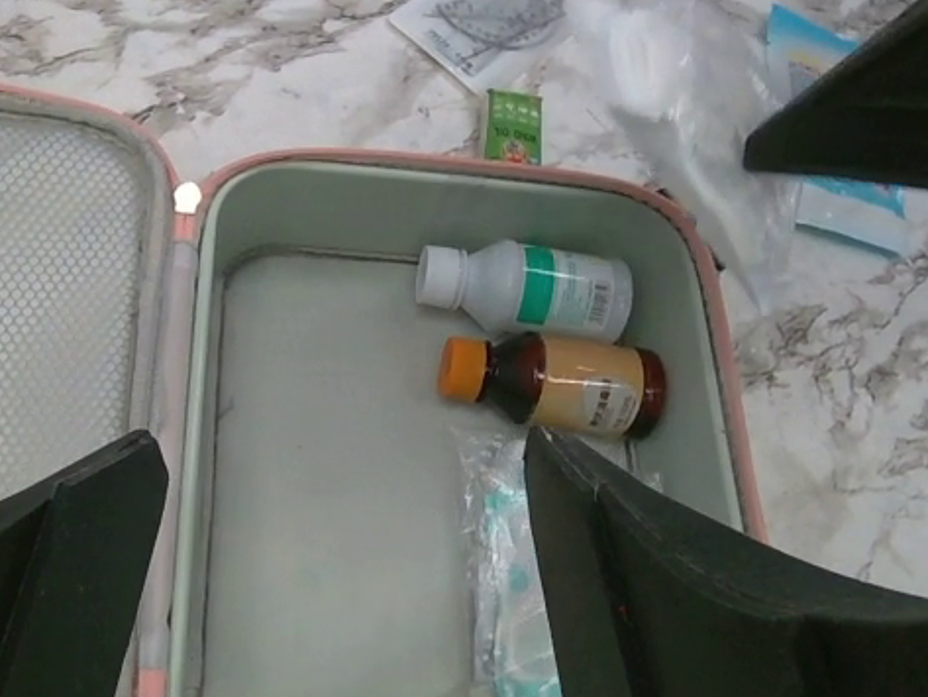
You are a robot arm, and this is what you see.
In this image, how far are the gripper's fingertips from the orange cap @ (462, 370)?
Approx. 20.4 cm.

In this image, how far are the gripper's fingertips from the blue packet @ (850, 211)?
Approx. 44.9 cm.

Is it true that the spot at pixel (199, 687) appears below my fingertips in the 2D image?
Yes.

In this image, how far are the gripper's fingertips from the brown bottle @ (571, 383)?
Approx. 21.6 cm.

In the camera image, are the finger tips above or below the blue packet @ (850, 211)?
Below.

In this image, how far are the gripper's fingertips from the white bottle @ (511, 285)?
Approx. 22.5 cm.

